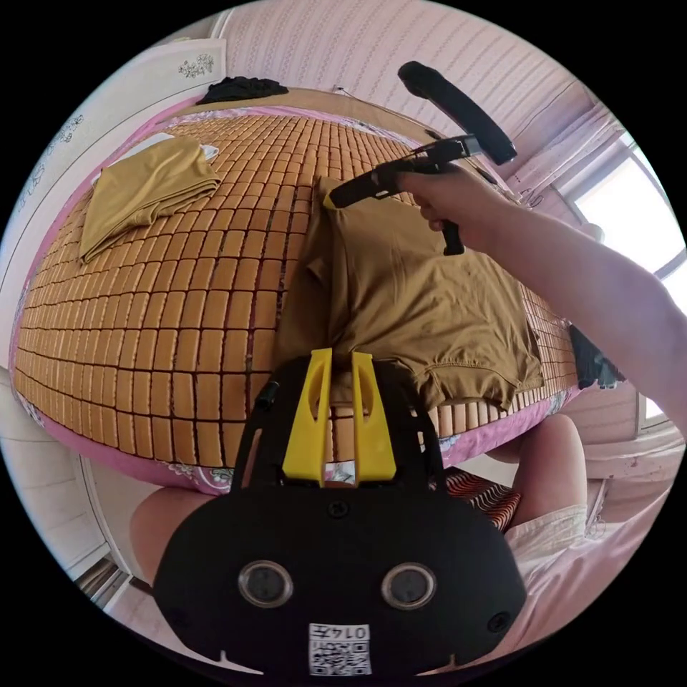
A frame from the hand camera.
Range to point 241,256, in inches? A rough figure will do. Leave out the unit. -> 7
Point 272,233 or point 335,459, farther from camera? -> point 272,233
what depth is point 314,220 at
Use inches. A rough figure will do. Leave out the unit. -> 9
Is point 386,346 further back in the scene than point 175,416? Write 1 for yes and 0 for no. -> 1
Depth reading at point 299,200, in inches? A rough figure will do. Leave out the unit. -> 9
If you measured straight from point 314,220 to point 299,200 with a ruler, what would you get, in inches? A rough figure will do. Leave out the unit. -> 2
